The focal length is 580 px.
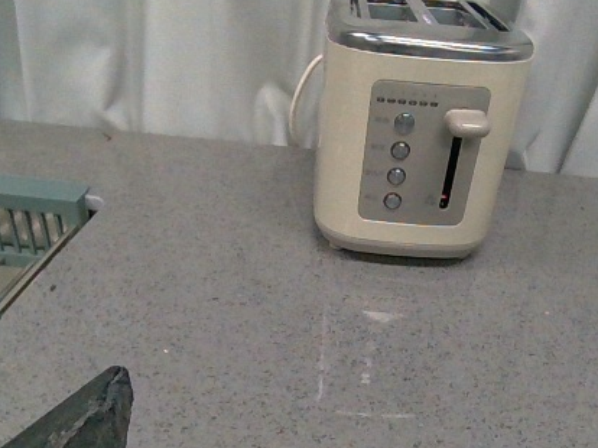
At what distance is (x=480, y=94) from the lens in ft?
1.350

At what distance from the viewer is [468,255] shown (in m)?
0.514

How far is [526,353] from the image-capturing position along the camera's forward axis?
0.395m

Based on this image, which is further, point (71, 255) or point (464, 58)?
point (71, 255)

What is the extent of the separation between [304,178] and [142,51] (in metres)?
0.250

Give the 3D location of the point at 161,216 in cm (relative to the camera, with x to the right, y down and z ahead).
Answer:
(-13.2, -0.7, 55.8)

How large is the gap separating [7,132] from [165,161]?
0.731 ft

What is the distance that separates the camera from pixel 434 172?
1.441 ft

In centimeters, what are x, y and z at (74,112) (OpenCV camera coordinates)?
(-28.5, -14.1, 75.3)

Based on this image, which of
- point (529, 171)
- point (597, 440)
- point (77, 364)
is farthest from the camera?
point (529, 171)

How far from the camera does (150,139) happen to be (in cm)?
74.0

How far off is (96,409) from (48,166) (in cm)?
62.9

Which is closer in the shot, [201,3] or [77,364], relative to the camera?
[77,364]

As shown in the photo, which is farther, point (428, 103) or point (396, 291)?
point (396, 291)

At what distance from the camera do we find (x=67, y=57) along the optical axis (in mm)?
719

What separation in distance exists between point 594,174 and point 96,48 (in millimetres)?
615

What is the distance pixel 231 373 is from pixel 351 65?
22.8 cm

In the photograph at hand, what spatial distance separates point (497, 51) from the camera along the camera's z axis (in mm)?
406

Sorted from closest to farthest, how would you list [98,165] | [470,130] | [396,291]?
[470,130], [396,291], [98,165]

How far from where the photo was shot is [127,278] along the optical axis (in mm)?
460

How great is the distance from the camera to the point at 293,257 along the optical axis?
1.631 feet

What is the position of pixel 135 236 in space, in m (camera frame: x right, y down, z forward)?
(-0.147, 0.012, 0.521)

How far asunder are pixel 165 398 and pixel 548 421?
0.767 ft
